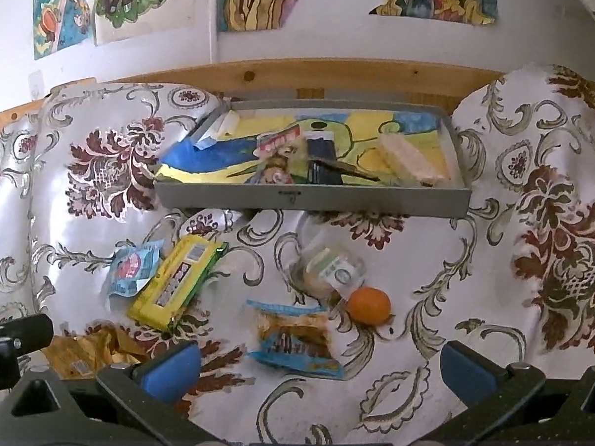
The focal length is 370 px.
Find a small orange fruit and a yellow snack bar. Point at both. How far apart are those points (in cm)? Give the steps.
Small orange fruit: pixel (367, 306), depth: about 30.0 cm
Yellow snack bar: pixel (166, 297), depth: about 31.9 cm
Gap across the image: about 18.0 cm
Depth gap = 31.9 - 30.0 = 1.9 cm
Total distance = sqrt(gap across the image^2 + depth gap^2) = sqrt(18.0^2 + 1.9^2) = 18.1 cm
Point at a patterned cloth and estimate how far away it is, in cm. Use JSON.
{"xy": [576, 260], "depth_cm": 24.7}
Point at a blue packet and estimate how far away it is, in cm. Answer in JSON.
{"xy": [133, 267], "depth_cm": 34.3}
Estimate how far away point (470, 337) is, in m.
0.243
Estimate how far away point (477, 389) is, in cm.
9.5
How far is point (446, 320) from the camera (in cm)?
29.1
